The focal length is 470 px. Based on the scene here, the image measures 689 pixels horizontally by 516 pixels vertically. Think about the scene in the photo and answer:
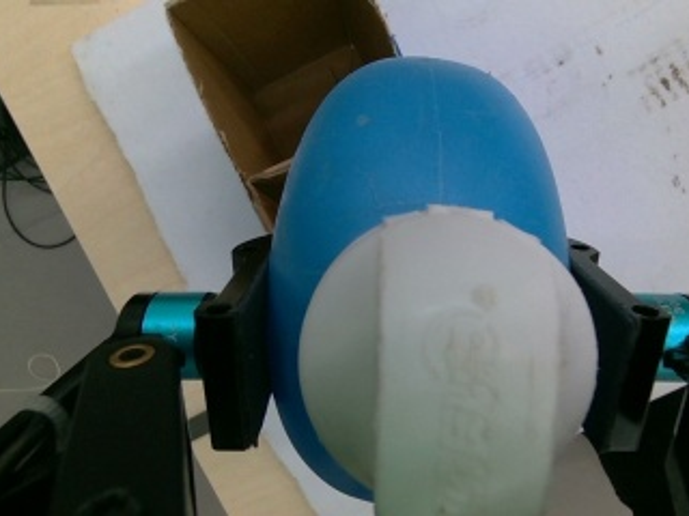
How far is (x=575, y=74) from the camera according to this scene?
37.5cm

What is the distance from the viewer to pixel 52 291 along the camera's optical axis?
1.16m

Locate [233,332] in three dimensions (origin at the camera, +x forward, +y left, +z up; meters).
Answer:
(0.072, 0.017, -0.011)

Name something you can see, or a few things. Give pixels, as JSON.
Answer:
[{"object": "bottle", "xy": [418, 162]}]

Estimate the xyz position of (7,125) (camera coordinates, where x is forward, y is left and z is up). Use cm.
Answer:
(113.3, 79.0, 31.2)

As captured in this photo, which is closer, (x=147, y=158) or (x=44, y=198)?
(x=147, y=158)

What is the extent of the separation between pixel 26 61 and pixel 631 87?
528 mm

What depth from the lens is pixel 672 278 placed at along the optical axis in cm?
38.0

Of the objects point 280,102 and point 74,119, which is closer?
point 280,102

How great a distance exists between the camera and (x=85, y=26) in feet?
1.39

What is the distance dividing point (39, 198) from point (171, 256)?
931 millimetres

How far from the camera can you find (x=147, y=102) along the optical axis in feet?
1.38

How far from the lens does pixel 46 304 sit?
116.5cm

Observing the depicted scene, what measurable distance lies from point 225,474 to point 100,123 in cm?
34.0

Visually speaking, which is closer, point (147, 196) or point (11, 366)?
point (147, 196)

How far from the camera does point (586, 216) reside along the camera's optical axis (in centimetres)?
38.3

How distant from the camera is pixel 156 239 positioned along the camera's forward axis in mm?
433

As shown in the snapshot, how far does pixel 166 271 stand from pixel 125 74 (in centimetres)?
17.9
